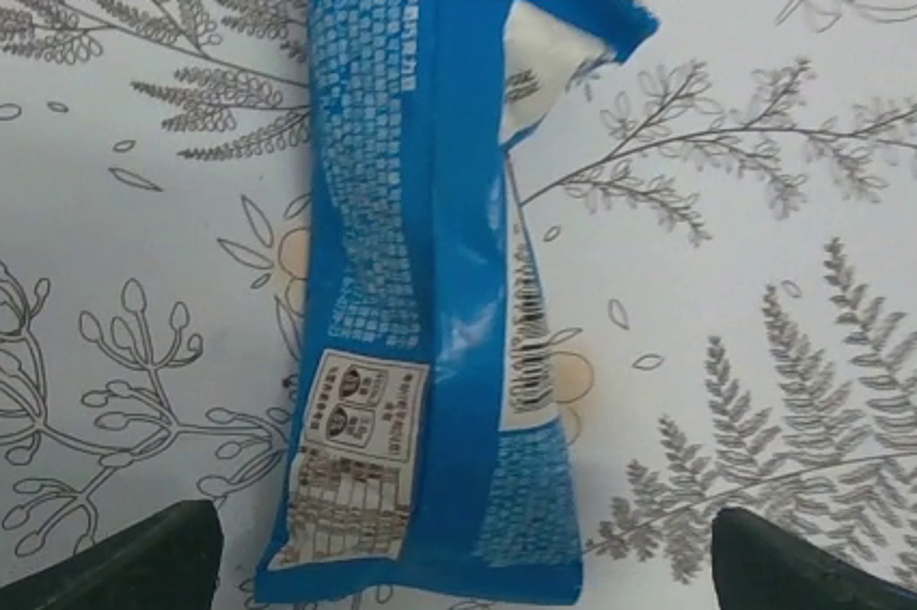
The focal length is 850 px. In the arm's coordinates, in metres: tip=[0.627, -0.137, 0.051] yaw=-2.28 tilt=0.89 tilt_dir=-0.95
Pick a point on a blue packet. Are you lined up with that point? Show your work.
Blue packet: pixel (456, 18)
Where the gripper would land if lowered vertically: (462, 525)
Gap right in the image ≈ -0.004 m
Gap up in the image ≈ 0.083 m
Image right, in the arm's axes = (cos(yaw), sin(yaw)) = (cos(-2.28), sin(-2.28)) = (-0.651, -0.759)
Image up, in the arm's axes = (-sin(yaw), cos(yaw)) = (0.759, -0.651)
Move = gap right * image right + gap up * image up = -0.004 * (-0.651, -0.759) + 0.083 * (0.759, -0.651) = (0.066, -0.051) m
Target = tip + move = (0.627, -0.137) + (0.066, -0.051) = (0.693, -0.188) m
Distance to move = sqrt(0.066^2 + (-0.051)^2) = 0.083 m
Lined up (within 0.02 m)? 0.083 >= 0.02, so no
